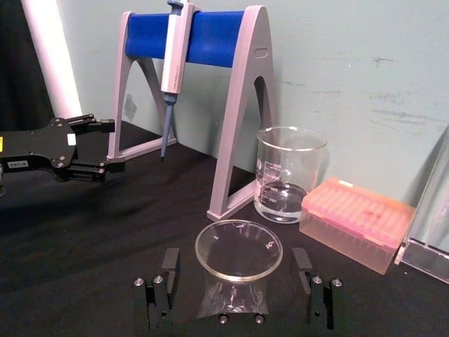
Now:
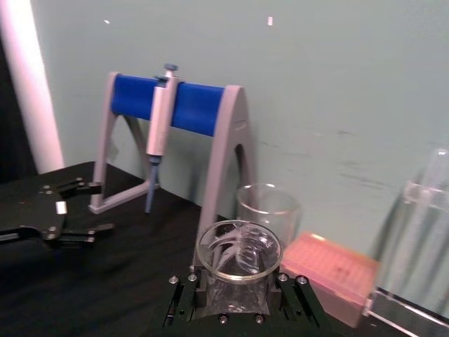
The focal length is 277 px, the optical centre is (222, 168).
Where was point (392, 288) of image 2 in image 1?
[429, 237]
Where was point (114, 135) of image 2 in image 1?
[131, 91]
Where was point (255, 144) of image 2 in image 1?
[278, 85]
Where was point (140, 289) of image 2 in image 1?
[154, 230]
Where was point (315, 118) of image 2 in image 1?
[347, 46]
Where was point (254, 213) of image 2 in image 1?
[275, 151]
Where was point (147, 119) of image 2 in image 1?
[162, 57]
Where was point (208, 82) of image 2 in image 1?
hidden
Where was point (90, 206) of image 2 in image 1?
[107, 156]
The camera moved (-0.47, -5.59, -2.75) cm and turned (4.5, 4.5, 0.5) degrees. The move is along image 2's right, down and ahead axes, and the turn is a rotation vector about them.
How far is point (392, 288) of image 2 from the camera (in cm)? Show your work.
Match in image 1: (429, 237)
Lens distortion: small
Without the rotation = (429, 237) rotated by (-4.5, -4.5, -0.5) degrees = (402, 255)
Shift in y = 255 − 288 = -33 px
Pixels from centre = 255 − 168 = 87 px
Depth = (focal length × move down − pixels from centre × move ahead) / shift = (277 × (-5.59) − 87 × (-2.75)) / (-33) = (-1548.43 − (-239.25)) / (-33) = -1309.18 / (-33) = 39.7 cm
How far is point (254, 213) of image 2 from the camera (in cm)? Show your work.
Match in image 1: (275, 151)
Lens distortion: small
Without the rotation = (275, 151) rotated by (-4.5, -4.5, -0.5) degrees = (253, 172)
Shift in y = 172 − 213 = -41 px
Pixels from centre = 172 − 168 = 4 px
Depth = (focal length × move down − pixels from centre × move ahead) / shift = (277 × (-5.59) − 4 × (-2.75)) / (-41) = (-1548.43 − (-11)) / (-41) = -1537.43 / (-41) = 37.5 cm
